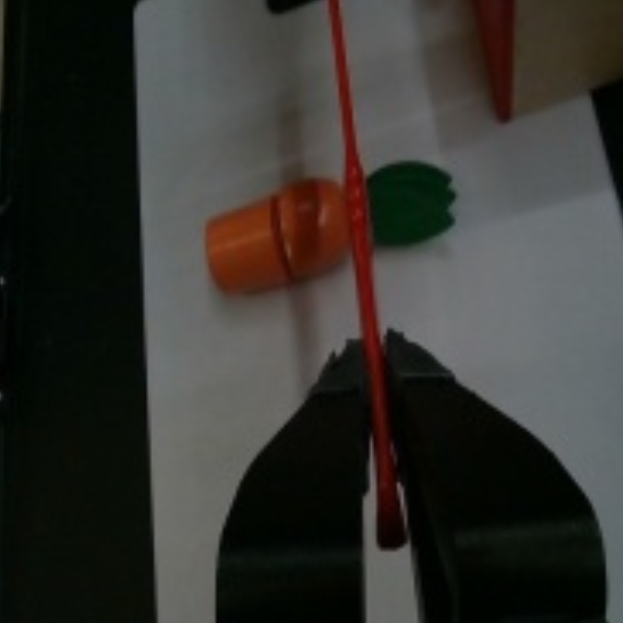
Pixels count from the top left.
* **dist pixel (573, 196) to pixel (121, 611) (centimeters):** 30.6
* **smooth white board pixel:** (566, 395)
